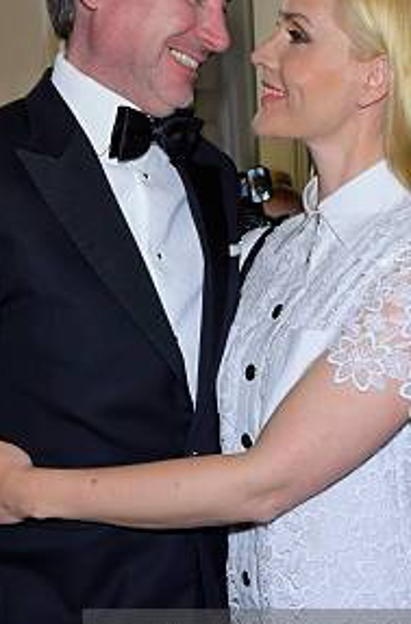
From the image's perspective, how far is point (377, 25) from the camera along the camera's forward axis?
1.45 meters

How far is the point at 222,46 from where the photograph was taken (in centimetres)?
162

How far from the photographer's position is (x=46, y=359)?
1.41m

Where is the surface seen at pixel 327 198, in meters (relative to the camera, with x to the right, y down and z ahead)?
(0.16, -0.15, 1.54)

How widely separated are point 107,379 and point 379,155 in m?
0.45

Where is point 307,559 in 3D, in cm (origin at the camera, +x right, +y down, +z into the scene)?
(13, 31, 144)

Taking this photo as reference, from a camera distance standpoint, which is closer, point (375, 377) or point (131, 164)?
point (375, 377)

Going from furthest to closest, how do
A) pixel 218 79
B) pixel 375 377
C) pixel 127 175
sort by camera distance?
pixel 218 79
pixel 127 175
pixel 375 377

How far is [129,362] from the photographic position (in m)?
1.44

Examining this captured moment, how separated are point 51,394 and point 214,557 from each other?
0.35 m

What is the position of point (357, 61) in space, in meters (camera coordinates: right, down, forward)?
(0.19, -0.30, 1.47)

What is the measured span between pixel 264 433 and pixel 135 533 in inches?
9.4

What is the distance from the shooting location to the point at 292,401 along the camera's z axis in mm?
1367

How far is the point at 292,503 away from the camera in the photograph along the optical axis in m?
1.37

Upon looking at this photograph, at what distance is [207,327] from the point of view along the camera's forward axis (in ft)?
5.20

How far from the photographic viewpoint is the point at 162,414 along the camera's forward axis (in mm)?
1485

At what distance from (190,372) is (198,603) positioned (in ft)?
1.03

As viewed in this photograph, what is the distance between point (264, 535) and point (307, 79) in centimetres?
58

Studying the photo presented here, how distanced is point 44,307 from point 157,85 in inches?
14.1

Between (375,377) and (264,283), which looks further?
(264,283)

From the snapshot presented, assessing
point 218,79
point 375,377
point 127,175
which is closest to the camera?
point 375,377

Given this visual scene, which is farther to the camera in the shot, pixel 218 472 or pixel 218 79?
pixel 218 79

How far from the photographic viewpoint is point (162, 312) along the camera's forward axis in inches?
58.0
